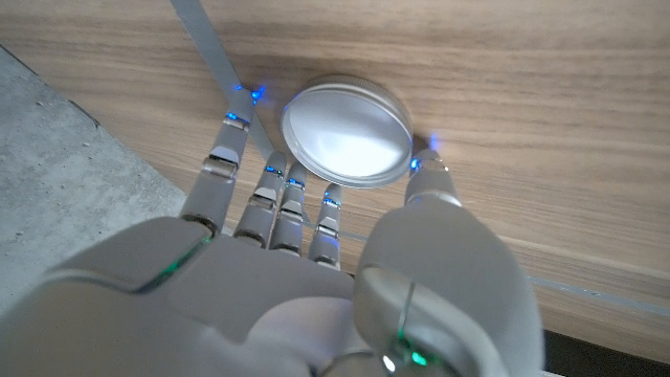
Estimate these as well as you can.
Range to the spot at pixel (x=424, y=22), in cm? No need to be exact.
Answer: about 9 centimeters
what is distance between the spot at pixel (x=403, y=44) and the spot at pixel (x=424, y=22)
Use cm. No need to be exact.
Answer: about 1 centimeter
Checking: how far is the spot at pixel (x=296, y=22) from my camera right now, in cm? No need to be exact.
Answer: about 10 centimeters
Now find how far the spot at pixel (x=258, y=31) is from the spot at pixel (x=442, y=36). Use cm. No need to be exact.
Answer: about 8 centimeters
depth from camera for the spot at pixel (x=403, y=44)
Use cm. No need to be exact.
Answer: about 9 centimeters
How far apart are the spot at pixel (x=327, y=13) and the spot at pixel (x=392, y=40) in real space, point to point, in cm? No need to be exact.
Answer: about 3 centimeters
